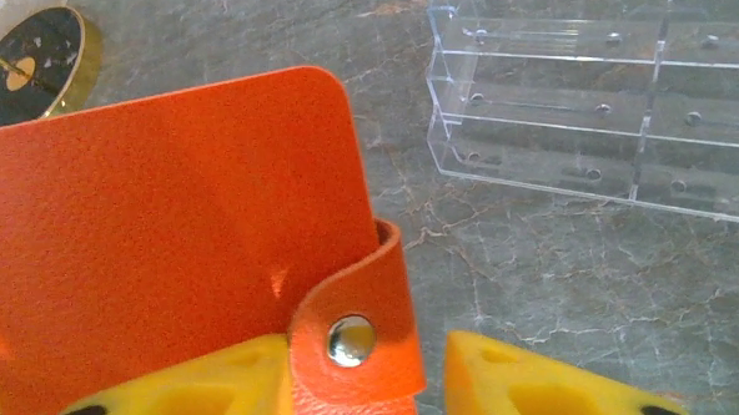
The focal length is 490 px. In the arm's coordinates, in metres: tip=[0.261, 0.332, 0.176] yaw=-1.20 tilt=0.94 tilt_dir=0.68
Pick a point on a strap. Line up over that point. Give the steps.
Strap: pixel (365, 362)
Going straight down, the gripper lands at: (374, 354)
Gap right in the image: about -0.001 m
Gap up in the image: about -0.002 m
Image right, in the arm's axes = (cos(yaw), sin(yaw)) = (cos(-1.20), sin(-1.20)) = (0.362, -0.932)
Image up, in the arm's axes = (-sin(yaw), cos(yaw)) = (0.932, 0.362)
Move = gap right * image right + gap up * image up = -0.001 * (0.362, -0.932) + (-0.002) * (0.932, 0.362) = (-0.002, 0.000) m
Goal = tip + move = (0.261, 0.332) + (-0.002, 0.000) = (0.259, 0.332) m
Distance to move = sqrt((-0.002)^2 + 0.000^2) = 0.002 m
Lined up already (within 0.02 m)? 0.002 < 0.02, so yes
